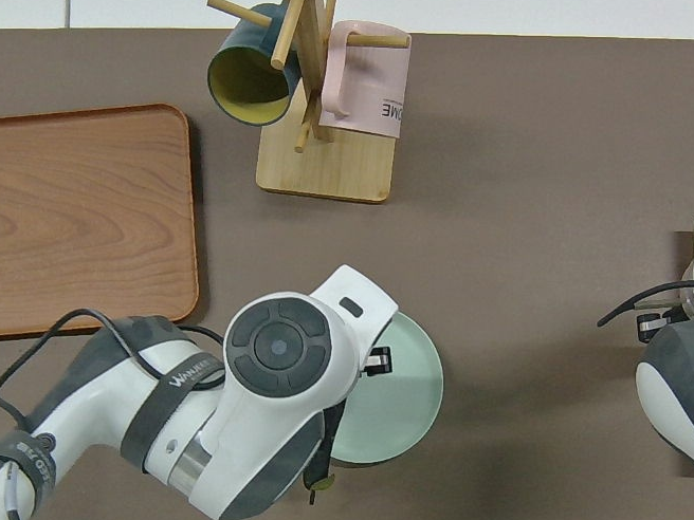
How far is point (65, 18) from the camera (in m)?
0.89
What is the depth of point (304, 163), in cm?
86.8
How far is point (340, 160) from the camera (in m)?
0.87
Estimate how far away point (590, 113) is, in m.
0.88
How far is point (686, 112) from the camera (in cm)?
88.2
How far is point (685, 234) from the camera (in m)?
0.86
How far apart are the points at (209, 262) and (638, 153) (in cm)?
53.3
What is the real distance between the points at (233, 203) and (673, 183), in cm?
53.3
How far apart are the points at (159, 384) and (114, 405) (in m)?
0.04
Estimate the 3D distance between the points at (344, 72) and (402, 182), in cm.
22.4
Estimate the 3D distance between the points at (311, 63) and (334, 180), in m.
0.18
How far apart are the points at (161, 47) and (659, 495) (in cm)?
80.1
